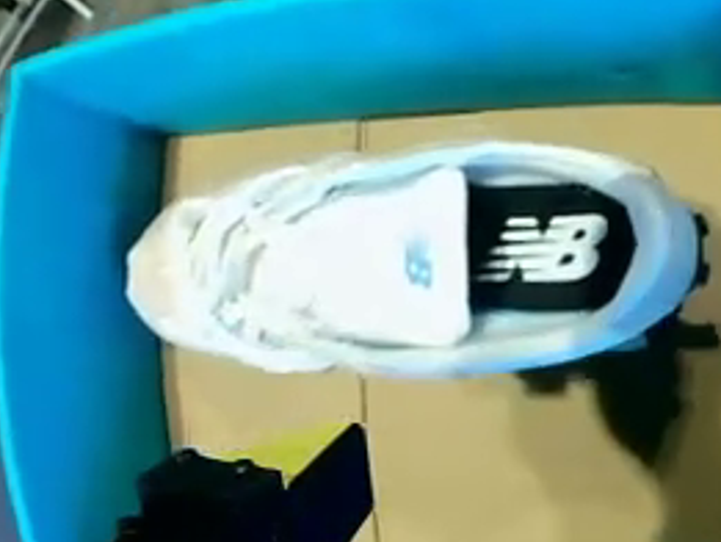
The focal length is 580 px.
* **camera-nearest of point (523, 159) and point (468, 518):** point (523, 159)
* **point (540, 482) observed depth:** 0.288 m
* **foreground pick, point (379, 206) vs point (647, 424):** point (379, 206)
* **point (81, 250) distance from lens:** 0.308 m
* **3D distance between point (468, 518) and point (379, 206):** 0.185 m
* **3D dist point (103, 247) to point (540, 482):** 0.278 m
* **point (103, 247) depth (from camera):** 0.325 m
